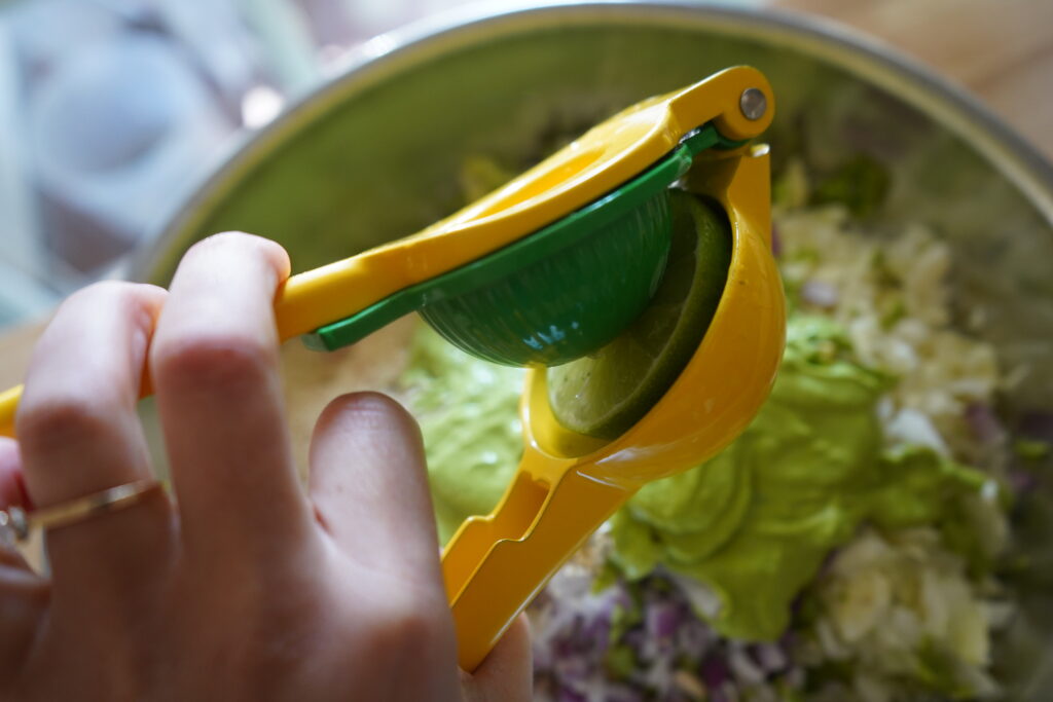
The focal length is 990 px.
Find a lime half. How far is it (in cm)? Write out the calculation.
Pixel: (651, 334)
Endpoints: (581, 433), (725, 218)
Apparent size = sqrt((725 - 581)^2 + (433 - 218)^2) = 259 px
Real size ≈ 5.5 cm
Depth = focal length * real size / apparent size = 990 * 5.5 / 259 = 21.0 cm
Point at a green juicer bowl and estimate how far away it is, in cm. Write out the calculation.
Pixel: (564, 293)
Endpoints: (461, 347), (668, 235)
Apparent size = sqrt((668 - 461)^2 + (347 - 235)^2) = 235 px
Real size ≈ 4.6 cm
Depth = focal length * real size / apparent size = 990 * 4.6 / 235 = 19.4 cm
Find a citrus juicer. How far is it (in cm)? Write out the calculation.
Pixel: (637, 455)
Endpoints: (459, 662), (766, 148)
Apparent size = sqrt((766 - 459)^2 + (662 - 148)^2) = 599 px
Real size ≈ 12.7 cm
Depth = focal length * real size / apparent size = 990 * 12.7 / 599 = 21.0 cm
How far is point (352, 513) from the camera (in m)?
0.173
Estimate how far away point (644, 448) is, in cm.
20.5
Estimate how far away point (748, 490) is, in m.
0.294
